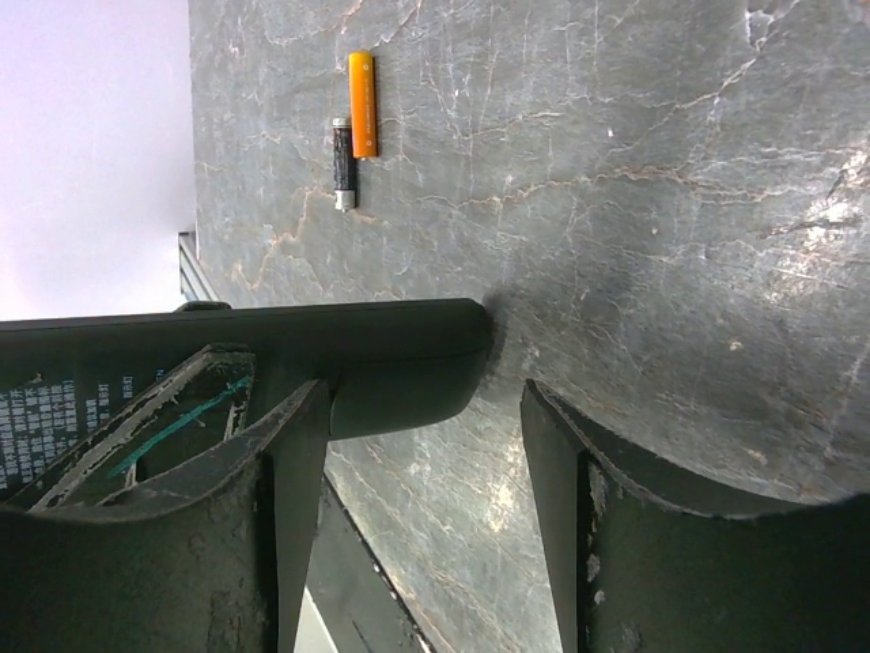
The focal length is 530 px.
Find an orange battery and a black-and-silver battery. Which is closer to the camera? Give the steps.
Orange battery: at (360, 61), depth ≈ 22.2 cm
Black-and-silver battery: at (343, 143), depth ≈ 24.6 cm
Compare the depths: 22.2 < 24.6
Closer to the camera: orange battery
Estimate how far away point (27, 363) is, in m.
0.110
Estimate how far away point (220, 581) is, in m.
0.070
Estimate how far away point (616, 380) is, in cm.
15.0
